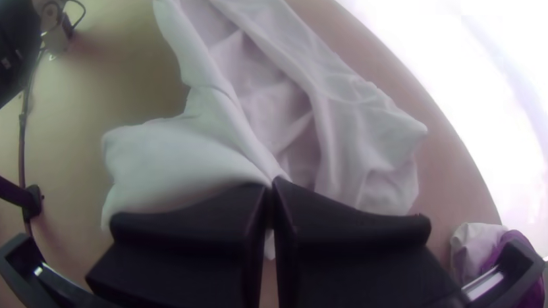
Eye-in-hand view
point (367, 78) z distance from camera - 37.0cm
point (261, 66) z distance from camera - 33.3cm
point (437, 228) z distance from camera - 27.7cm
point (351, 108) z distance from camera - 27.6cm
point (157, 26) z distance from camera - 33.6cm
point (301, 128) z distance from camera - 27.5cm
